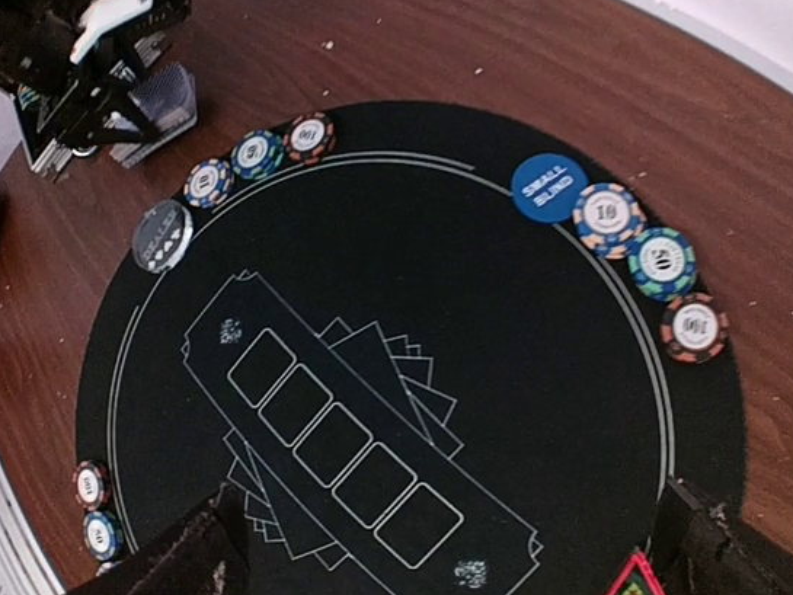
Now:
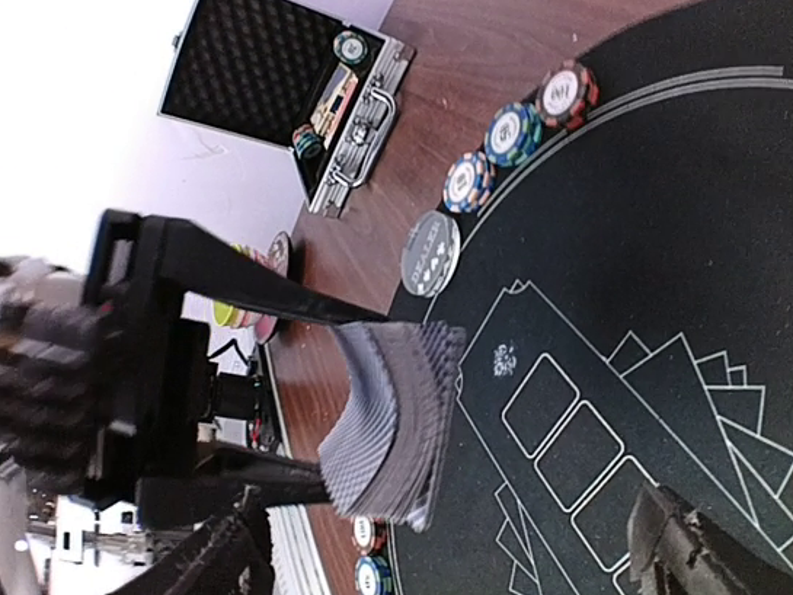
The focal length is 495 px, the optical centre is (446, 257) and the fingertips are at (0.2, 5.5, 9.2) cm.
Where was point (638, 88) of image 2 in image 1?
[367, 150]
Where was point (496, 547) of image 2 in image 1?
[228, 483]
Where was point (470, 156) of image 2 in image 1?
[216, 162]
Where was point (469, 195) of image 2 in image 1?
[210, 195]
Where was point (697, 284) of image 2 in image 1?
[390, 290]
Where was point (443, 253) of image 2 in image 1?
[177, 238]
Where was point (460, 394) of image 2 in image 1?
[187, 358]
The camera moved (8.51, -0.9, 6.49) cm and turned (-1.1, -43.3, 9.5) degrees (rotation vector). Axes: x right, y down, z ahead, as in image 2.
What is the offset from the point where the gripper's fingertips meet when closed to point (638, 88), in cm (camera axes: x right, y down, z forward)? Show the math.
Same point in image 1: (367, 150)
Lens distortion: too large to triangulate
Depth by eye ≈ 22.8 cm
Right of the camera ≈ 9.7 cm
Down from the camera ≈ -8.6 cm
From the fingertips = (right, down, depth) − fingertips = (9.7, -8.6, 22.8) − (0.2, 5.5, 9.2) = (9.5, -14.1, 13.6) cm
Would closing now pinch that exact spot? no
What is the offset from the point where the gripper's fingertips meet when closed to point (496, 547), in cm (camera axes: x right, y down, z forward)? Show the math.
Same point in image 1: (228, 483)
Lens distortion: too large to triangulate
Depth by eye ≈ 23.1 cm
Right of the camera ≈ 2.7 cm
Down from the camera ≈ 15.4 cm
From the fingertips = (right, down, depth) − fingertips = (2.7, 15.4, 23.1) − (0.2, 5.5, 9.2) = (2.5, 9.9, 13.9) cm
Would closing now pinch that exact spot? no
